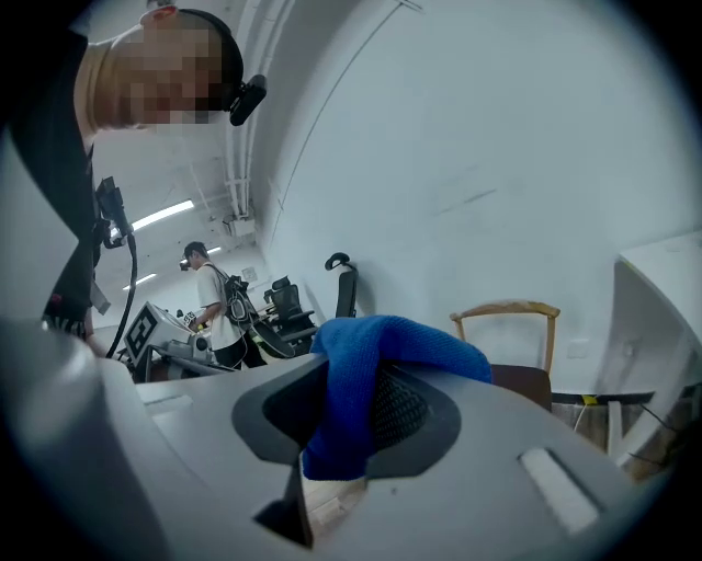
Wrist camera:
Q: I need to know: is the spot at x=323, y=127 nearer the camera than the spot at x=237, y=165 is? Return a boolean.
A: True
Q: I need to know: is the spot at x=382, y=167 nearer the camera than the spot at x=240, y=147 is? Return a boolean.
A: True
Q: I need to know: is the spot at x=283, y=288 nearer the camera than the spot at x=278, y=238 is? Return a boolean.
A: True
Q: What's the depth to the spot at x=296, y=198? Roughly is fine.
A: 1.8 m.
Q: Estimate the true distance between the spot at x=296, y=198 and the spot at x=278, y=238. Roughly is fine.
A: 1.5 m.
